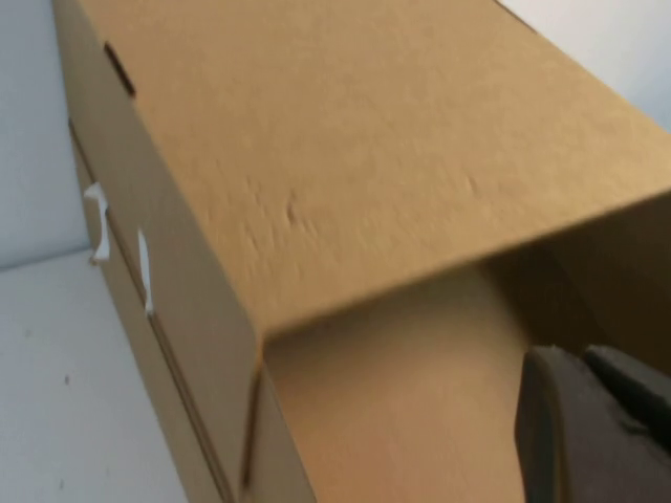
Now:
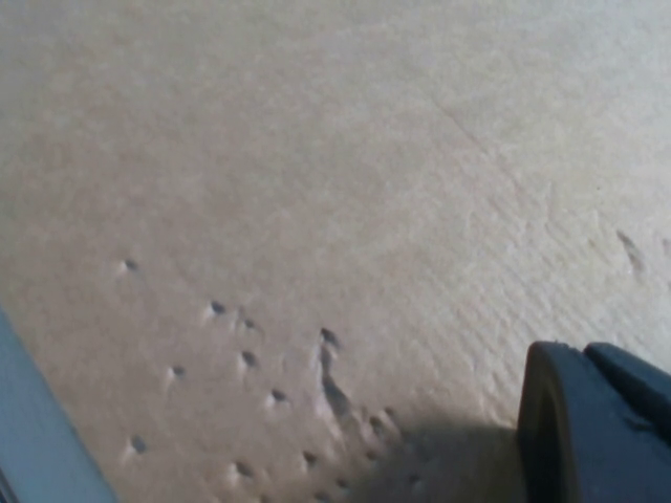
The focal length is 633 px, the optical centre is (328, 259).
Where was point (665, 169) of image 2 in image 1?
[517, 158]
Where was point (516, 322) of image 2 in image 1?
[391, 204]
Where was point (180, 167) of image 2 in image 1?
[251, 138]
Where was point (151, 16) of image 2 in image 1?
[250, 87]
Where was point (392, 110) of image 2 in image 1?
[356, 125]
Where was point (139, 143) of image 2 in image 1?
[237, 130]
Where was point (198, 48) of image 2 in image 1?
[268, 99]
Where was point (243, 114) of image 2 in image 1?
[282, 123]
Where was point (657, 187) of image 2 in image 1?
[507, 165]
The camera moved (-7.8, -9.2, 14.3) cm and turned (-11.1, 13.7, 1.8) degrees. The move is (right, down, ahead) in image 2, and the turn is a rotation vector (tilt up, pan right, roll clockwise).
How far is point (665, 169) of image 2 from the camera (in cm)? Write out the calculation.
Same point in image 1: (517, 158)
Lens distortion: small
With the camera's turn undone = (517, 158) rotated by (11.1, -13.7, -1.8) degrees = (360, 29)
Shift in x = 360 − 665 = -305 px
Pixels from centre = 360 − 328 = 32 px
Depth = (focal length × move right − pixels from centre × move ahead) ÷ shift = (633 × (-7.8) − 32 × 14.3) ÷ (-305) = (-4937.4 − 457.6) ÷ (-305) = -5395 ÷ (-305) = 17.7 cm
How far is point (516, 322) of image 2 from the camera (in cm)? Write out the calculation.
Same point in image 1: (391, 204)
Lens distortion: small
With the camera's turn undone = (391, 204) rotated by (11.1, -13.7, -1.8) degrees = (234, 76)
Shift in x = 234 − 516 = -282 px
Pixels from centre = 234 − 328 = -94 px
Depth = (focal length × move right − pixels from centre × move ahead) ÷ shift = (633 × (-7.8) − (-94) × 14.3) ÷ (-282) = (-4937.4 − (-1344.2)) ÷ (-282) = -3593.2 ÷ (-282) = 12.7 cm
